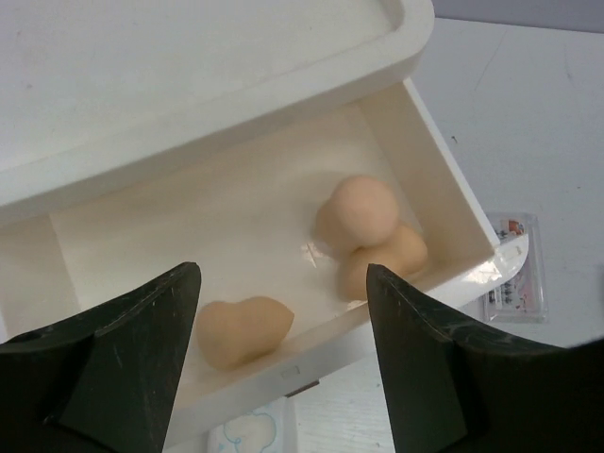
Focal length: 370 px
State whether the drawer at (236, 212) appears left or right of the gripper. left
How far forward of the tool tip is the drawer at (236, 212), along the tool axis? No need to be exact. ~3in
